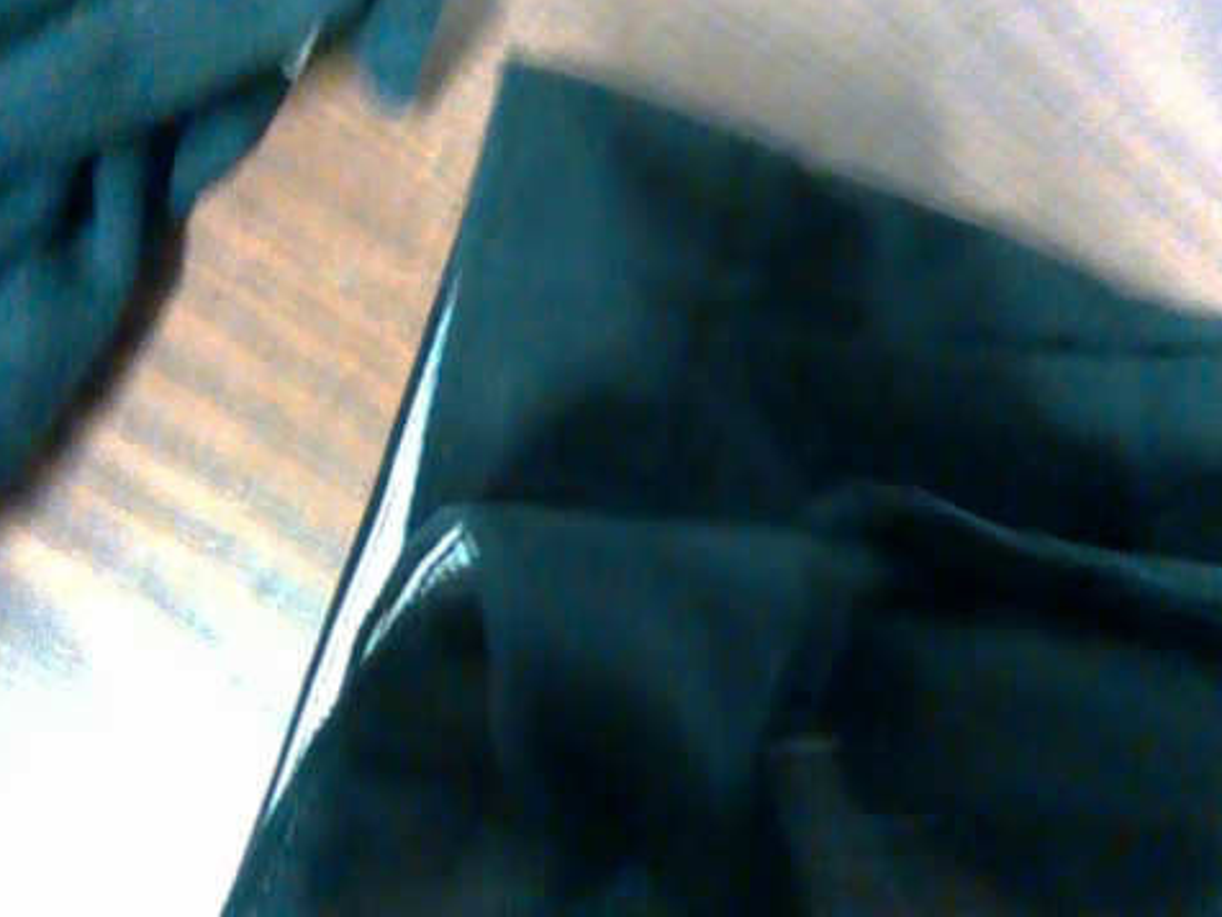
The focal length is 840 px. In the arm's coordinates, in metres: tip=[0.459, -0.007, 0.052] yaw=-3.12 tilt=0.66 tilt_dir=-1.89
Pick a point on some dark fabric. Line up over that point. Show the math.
Dark fabric: at (55, 109)
Going straight down, the gripper lands at: (603, 705)
Gap right in the picture ≈ -0.083 m
Gap up in the picture ≈ 0.085 m
Picture right, in the arm's axes = (cos(yaw), sin(yaw)) = (cos(-3.12), sin(-3.12)) = (-1.000, -0.022)
Picture up, in the arm's axes = (-sin(yaw), cos(yaw)) = (0.022, -1.000)
Move = gap right × picture right + gap up × picture up = -0.083 × (-1.000, -0.022) + 0.085 × (0.022, -1.000) = (0.085, -0.083) m
Goal = tip + move = (0.459, -0.007) + (0.085, -0.083) = (0.544, -0.090) m
Length of the move = √(0.085² + (-0.083)²) = 0.119 m
Lined up already (within 0.02 m)? 0.119 ≥ 0.02, so no
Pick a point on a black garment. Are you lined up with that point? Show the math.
Black garment: at (933, 599)
Going straight down, the gripper lands at: (603, 705)
Gap right in the picture ≈ 0.068 m
Gap up in the picture ≈ 0.017 m
Picture right, in the arm's axes = (cos(yaw), sin(yaw)) = (cos(-3.12), sin(-3.12)) = (-1.000, -0.022)
Picture up, in the arm's axes = (-sin(yaw), cos(yaw)) = (0.022, -1.000)
Move = gap right × picture right + gap up × picture up = 0.068 × (-1.000, -0.022) + 0.017 × (0.022, -1.000) = (-0.068, -0.018) m
Goal = tip + move = (0.459, -0.007) + (-0.068, -0.018) = (0.391, -0.025) m
Length of the move = √((-0.068)² + (-0.018)²) = 0.070 m
Lined up (within 0.02 m)? 0.070 ≥ 0.02, so no
